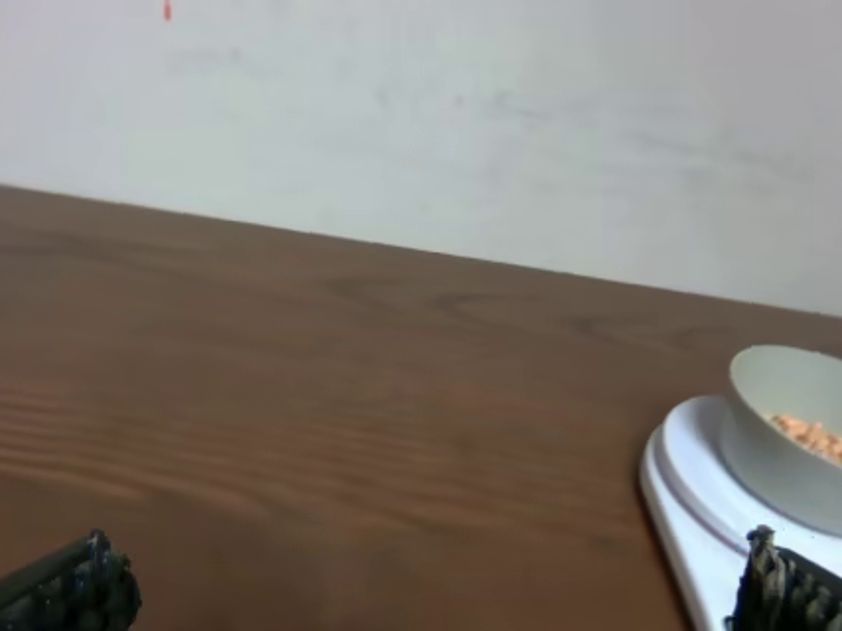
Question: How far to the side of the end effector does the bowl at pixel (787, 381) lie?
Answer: right: 8.2 in

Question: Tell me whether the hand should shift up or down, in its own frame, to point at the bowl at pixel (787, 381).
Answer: down

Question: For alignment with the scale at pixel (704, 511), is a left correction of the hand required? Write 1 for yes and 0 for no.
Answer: 0

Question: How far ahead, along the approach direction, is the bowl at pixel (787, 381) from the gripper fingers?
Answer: 10.4 in

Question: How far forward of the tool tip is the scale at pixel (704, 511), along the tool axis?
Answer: 7.3 in

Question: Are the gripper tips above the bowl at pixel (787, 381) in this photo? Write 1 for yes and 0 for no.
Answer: 0

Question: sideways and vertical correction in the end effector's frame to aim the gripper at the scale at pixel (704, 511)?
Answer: right: 5.3 in, down: 5.6 in

